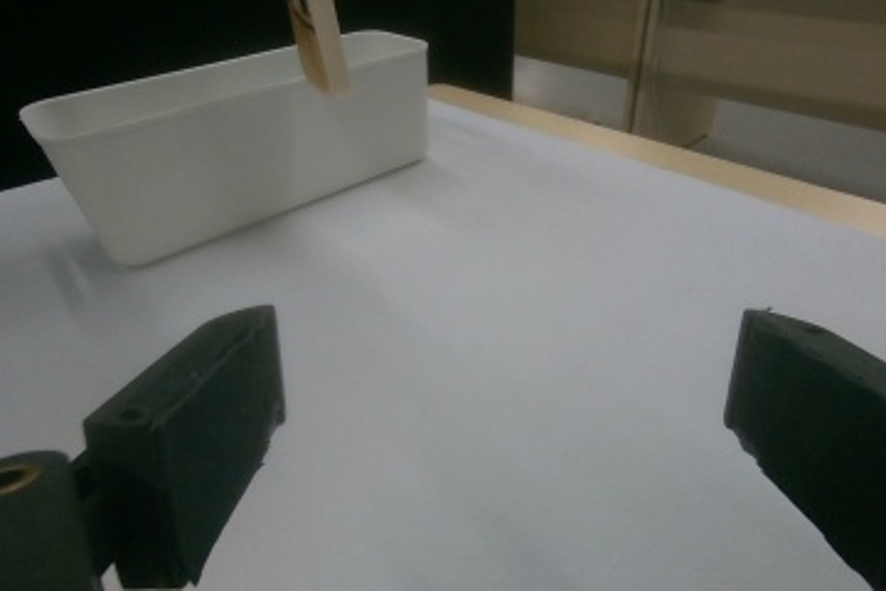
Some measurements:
- What's the physical length of the long white bin?
- 0.258m
- Report the depth value at the long white bin.
- 0.345m
